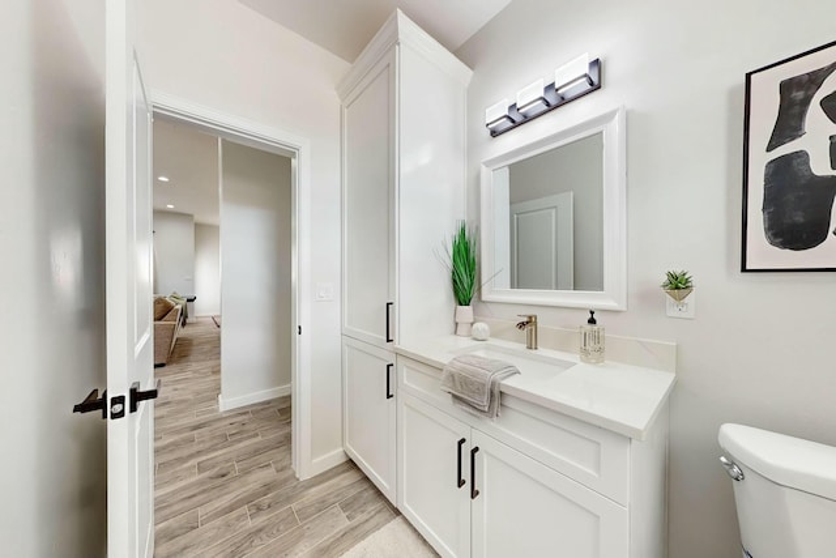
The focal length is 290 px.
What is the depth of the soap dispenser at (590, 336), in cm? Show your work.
Opposite edges: (592, 309), (591, 363)
Physical span ≈ 23.0 cm
Span in pixels = √((592 - 591)² + (363 - 309)²) = 54 px
Depth = focal length × physical span / span in pixels = 290 × 23.0 / 54 = 123.5 cm
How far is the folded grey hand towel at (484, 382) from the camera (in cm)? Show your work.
Opposite edges: (443, 369), (500, 398)
Physical span ≈ 23.9 cm
Span in pixels = √((500 - 443)² + (398 - 369)²) = 64 px
Depth = focal length × physical span / span in pixels = 290 × 23.9 / 64 = 108.3 cm
